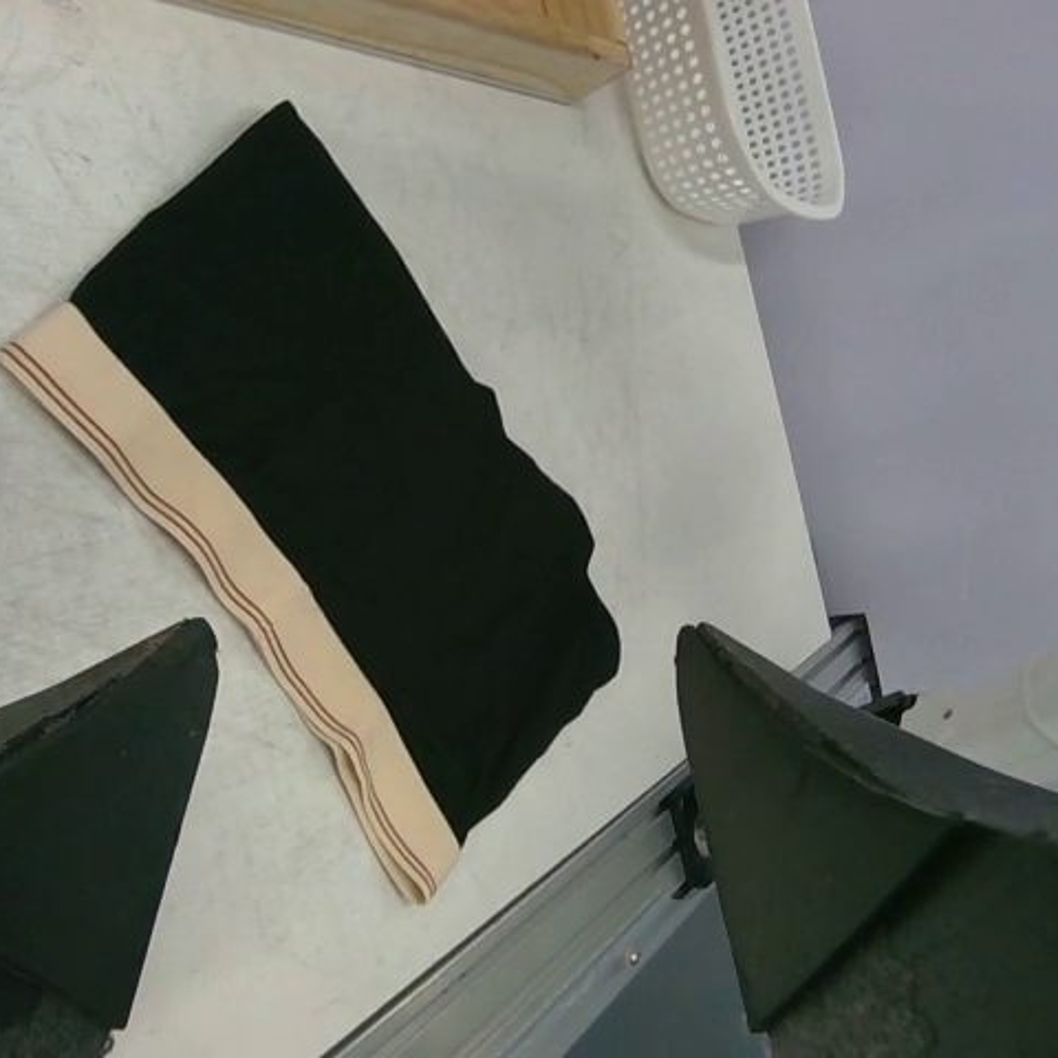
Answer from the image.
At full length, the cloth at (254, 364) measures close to 31.9cm.
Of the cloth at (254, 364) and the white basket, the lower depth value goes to the cloth.
